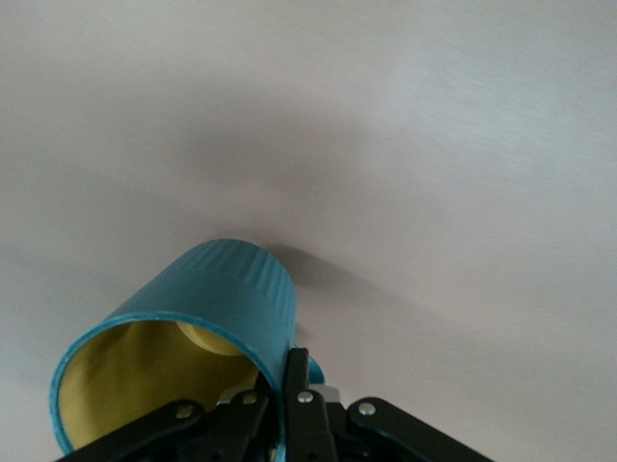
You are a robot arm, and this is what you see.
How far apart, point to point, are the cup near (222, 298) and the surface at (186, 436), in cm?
4.9 cm
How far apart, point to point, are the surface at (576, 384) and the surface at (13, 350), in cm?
40.4 cm
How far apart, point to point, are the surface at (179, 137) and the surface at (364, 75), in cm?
11.4 cm
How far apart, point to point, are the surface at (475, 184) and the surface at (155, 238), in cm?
20.0 cm
